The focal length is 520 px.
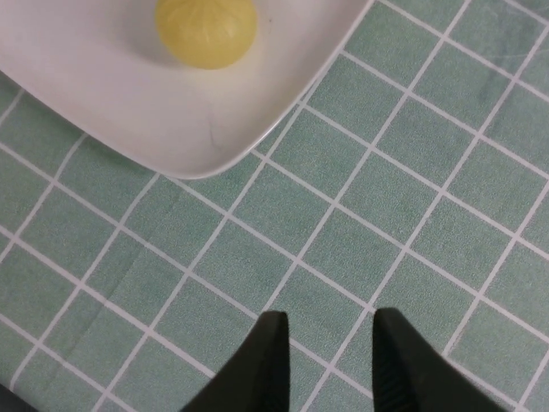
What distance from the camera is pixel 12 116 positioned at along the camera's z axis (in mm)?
334

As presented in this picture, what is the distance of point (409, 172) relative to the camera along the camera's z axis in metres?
0.30

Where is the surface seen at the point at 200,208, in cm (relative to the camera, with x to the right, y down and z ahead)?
(-4.4, 0.1, 31.4)

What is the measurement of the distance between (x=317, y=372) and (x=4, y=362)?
0.597 ft

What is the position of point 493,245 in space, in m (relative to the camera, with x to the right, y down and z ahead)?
(0.127, 0.023, 0.295)

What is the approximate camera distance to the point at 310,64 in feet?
1.00

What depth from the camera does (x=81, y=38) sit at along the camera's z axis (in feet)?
1.07

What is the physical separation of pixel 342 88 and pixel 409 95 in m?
0.04

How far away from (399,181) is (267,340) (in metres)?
0.22

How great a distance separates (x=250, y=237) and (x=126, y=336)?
0.300 feet

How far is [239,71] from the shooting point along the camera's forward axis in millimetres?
313

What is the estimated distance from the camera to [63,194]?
323 mm

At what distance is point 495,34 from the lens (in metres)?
0.31

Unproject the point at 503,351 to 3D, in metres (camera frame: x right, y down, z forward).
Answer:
(0.129, 0.082, 0.286)

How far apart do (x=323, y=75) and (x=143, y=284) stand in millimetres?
165

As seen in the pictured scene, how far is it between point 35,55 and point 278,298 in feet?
0.68

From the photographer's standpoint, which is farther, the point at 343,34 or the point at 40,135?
the point at 40,135

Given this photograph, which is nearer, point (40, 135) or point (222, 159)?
point (222, 159)

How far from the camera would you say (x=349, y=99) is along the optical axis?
31.5 centimetres

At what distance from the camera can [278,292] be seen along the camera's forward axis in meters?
0.30
